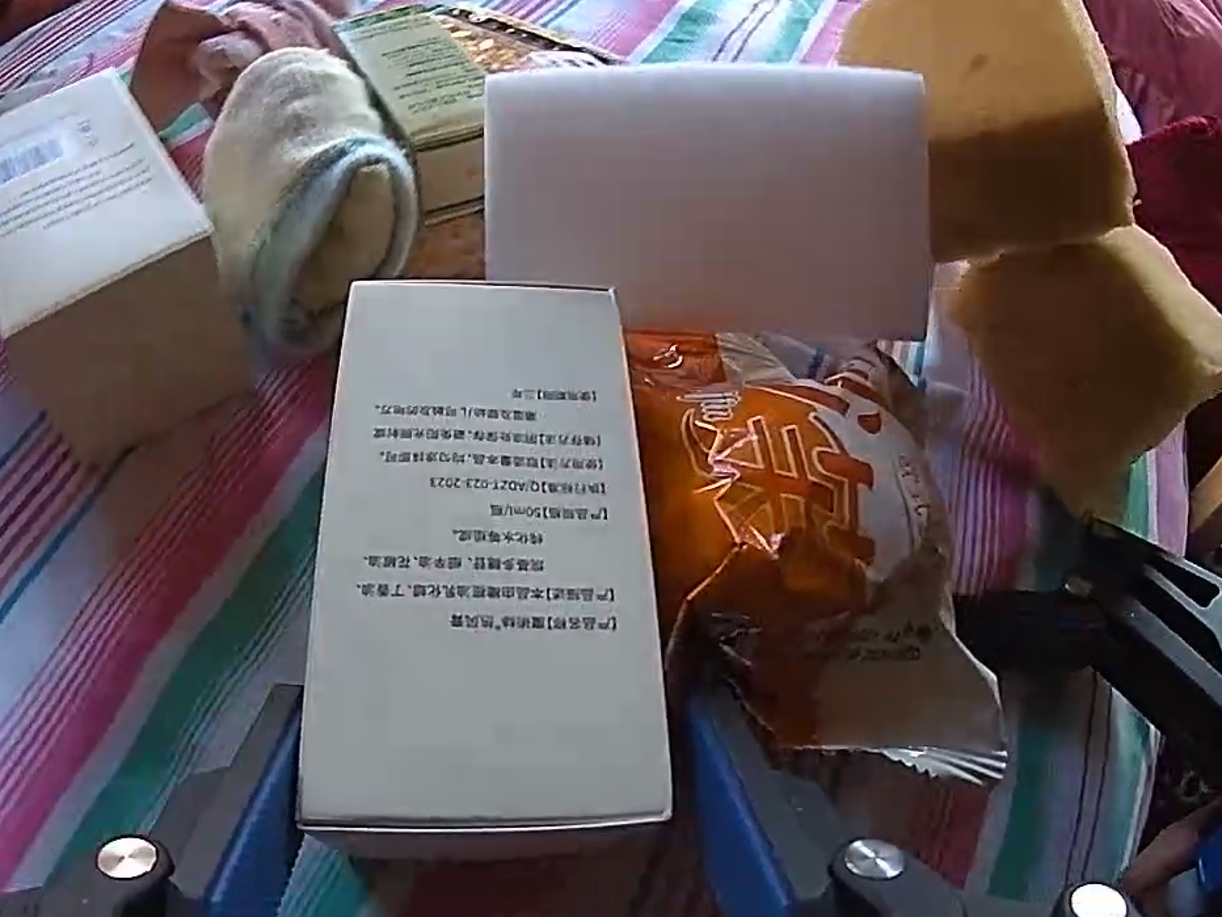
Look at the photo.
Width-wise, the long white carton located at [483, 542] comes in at 4.9 cm.
